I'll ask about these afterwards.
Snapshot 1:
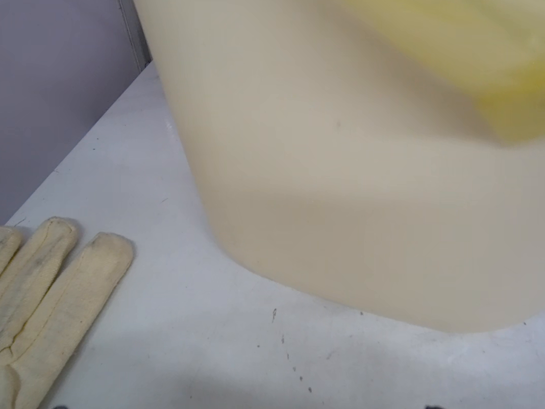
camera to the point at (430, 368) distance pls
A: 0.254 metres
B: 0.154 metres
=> B
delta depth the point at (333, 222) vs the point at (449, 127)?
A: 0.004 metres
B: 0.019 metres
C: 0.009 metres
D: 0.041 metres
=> D
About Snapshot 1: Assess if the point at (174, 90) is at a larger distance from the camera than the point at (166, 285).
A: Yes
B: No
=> B
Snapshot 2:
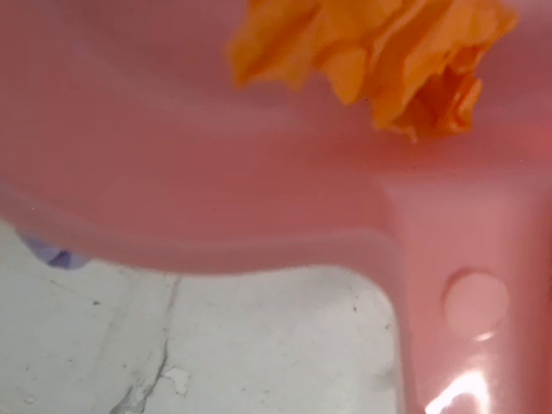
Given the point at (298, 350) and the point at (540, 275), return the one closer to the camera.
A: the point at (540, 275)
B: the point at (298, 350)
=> A
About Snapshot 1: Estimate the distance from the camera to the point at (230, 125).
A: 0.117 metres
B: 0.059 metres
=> A
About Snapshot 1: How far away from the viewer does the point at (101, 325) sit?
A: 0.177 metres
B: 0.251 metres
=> A
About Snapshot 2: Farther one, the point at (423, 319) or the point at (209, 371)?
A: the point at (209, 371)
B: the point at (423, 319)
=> A
